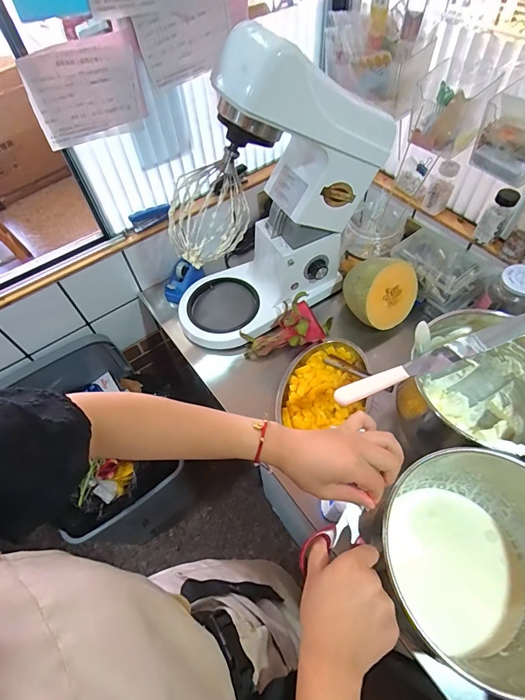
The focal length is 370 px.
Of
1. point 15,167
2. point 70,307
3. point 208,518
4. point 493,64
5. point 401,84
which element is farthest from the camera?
point 15,167

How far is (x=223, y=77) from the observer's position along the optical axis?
526 mm

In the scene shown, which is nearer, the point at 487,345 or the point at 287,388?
the point at 487,345

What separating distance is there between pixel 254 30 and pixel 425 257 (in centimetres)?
54.4

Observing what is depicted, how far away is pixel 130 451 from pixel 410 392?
1.493 feet

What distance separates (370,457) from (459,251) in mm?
618

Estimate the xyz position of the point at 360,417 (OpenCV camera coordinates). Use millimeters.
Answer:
(117, 81, 442)

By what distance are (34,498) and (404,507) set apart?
493 millimetres

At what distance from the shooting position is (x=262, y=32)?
1.712ft

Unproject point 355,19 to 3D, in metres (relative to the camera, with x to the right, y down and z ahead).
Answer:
(0.174, -0.615, 0.685)

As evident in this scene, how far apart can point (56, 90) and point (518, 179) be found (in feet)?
2.555

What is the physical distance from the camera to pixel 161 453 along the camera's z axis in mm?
408

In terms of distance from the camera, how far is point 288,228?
30.04 inches

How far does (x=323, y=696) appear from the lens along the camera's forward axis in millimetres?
295

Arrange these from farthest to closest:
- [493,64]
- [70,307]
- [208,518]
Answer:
[208,518]
[70,307]
[493,64]

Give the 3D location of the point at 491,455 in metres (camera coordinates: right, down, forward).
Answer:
(0.281, 0.129, 0.451)

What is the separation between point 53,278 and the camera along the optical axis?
77.8 cm

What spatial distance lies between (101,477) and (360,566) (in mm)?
745

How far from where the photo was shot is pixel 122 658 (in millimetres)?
194

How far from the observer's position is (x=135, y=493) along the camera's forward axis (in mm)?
928

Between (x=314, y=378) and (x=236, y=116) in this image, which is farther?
(x=314, y=378)

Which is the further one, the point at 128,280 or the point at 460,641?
the point at 128,280

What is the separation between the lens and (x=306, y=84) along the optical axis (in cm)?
50.6
